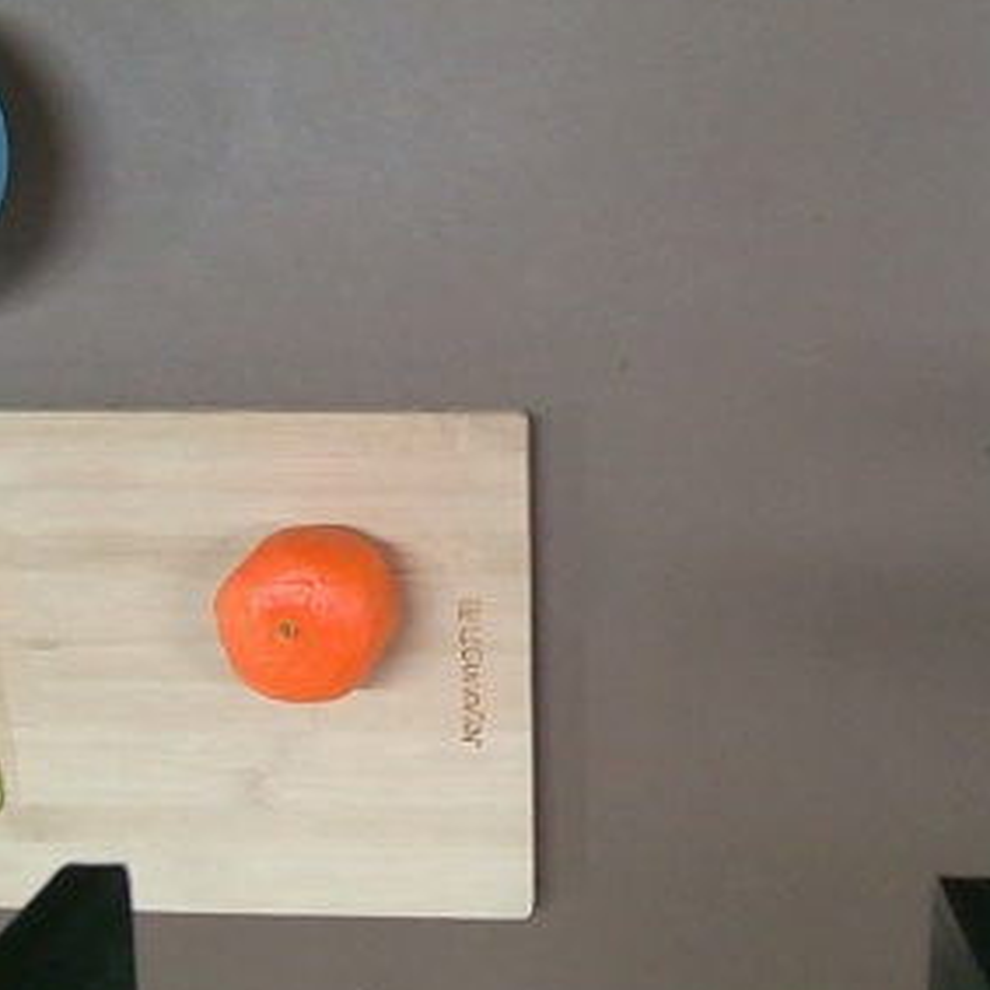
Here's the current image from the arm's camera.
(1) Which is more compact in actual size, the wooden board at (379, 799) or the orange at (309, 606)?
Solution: the orange
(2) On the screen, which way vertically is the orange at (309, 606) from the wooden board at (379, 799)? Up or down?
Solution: up
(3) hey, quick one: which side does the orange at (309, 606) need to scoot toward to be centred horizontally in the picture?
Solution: right
